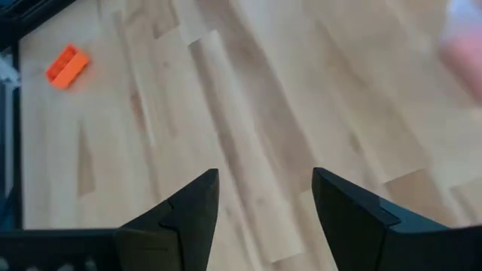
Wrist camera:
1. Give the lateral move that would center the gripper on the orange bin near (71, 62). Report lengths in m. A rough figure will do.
left: 0.27 metres
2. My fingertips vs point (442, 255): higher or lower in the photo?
higher
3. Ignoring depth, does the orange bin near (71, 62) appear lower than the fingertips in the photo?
no
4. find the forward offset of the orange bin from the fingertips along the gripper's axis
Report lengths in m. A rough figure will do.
around 0.28 metres
